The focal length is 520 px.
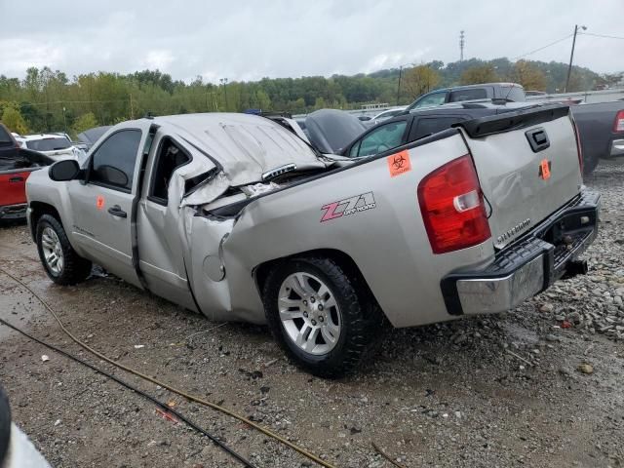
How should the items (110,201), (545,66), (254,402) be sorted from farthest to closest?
1. (545,66)
2. (110,201)
3. (254,402)

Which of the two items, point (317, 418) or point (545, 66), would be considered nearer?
point (317, 418)

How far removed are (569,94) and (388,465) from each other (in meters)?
27.5

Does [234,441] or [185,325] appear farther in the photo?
[185,325]

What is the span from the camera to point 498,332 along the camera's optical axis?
3.63 m

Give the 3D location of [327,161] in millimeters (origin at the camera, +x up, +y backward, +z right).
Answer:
(615, -4375, 128)

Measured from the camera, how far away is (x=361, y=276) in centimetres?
285

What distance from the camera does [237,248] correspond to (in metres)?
3.18

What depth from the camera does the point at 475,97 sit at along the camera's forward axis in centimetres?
1191

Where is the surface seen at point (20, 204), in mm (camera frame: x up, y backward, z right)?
(485, -8422, -4742)

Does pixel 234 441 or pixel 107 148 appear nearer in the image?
pixel 234 441

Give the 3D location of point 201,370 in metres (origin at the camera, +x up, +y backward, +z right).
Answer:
(-0.90, -3.38, -0.72)

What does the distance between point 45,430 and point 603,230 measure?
5992mm

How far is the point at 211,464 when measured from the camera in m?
2.49

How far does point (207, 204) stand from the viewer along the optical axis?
3.52 m

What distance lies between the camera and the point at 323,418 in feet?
9.15

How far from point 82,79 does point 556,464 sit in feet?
242

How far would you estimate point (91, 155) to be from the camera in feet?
15.1

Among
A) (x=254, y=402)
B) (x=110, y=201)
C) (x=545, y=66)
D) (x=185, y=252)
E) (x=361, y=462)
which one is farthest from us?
(x=545, y=66)

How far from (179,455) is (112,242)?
2.18 m

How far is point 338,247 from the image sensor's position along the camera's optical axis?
2.72 meters

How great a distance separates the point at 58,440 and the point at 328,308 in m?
1.61

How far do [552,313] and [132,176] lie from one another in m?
3.40
